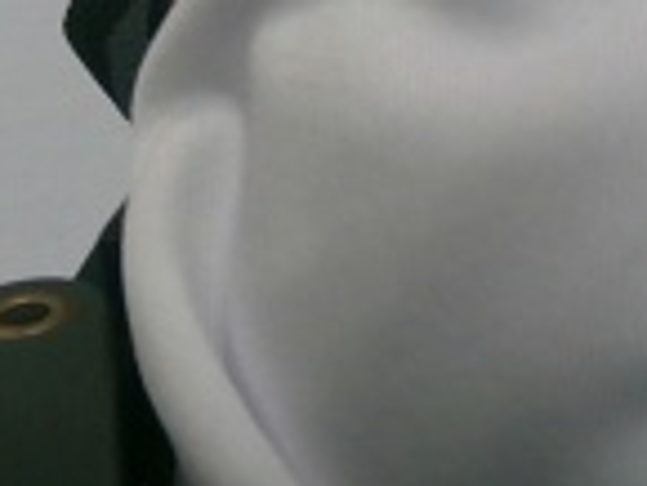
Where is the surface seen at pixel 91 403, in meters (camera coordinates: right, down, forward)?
(-0.017, 0.012, 0.073)

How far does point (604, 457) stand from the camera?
59 millimetres

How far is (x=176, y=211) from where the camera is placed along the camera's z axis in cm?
7.8

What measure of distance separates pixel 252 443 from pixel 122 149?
0.134 metres

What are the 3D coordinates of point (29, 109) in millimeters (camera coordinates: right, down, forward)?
(-57, -26, 198)

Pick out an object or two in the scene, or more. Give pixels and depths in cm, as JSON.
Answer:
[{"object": "bundled white cloth", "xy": [604, 229], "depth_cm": 5.8}]

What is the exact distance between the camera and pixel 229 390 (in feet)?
0.240

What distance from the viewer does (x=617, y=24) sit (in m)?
0.058

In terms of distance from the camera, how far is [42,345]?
0.261 ft

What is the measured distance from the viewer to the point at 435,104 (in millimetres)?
62

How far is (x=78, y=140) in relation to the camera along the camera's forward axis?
19.6cm

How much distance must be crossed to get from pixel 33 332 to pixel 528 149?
4.4 cm

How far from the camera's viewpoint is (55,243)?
19.0 cm

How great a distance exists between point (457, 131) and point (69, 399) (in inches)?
1.38
